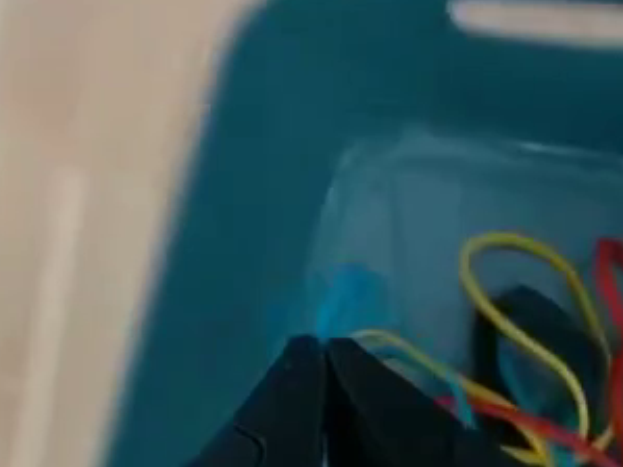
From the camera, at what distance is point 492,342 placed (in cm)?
19.9

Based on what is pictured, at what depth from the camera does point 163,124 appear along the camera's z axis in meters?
0.255

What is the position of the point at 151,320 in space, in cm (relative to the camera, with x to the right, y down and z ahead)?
(-3.6, 1.9, 14.8)

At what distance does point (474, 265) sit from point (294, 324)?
5.9 cm

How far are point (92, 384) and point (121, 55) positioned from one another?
0.130 metres

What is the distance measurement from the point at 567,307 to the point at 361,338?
0.061 meters

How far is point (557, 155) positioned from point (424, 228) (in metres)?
0.045

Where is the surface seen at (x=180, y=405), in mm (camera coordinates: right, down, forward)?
(-33, 43, 166)

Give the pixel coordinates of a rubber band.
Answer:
(349, 297)

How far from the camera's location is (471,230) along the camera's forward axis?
216 millimetres

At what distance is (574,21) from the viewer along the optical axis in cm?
17.5

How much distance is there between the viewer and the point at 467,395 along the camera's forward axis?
19.1 cm

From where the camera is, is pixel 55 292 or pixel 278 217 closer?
pixel 278 217

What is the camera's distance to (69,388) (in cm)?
23.9

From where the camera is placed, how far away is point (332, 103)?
0.654 ft

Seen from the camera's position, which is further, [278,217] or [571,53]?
[278,217]

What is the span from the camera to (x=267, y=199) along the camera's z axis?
188 mm

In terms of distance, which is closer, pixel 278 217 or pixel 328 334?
pixel 278 217
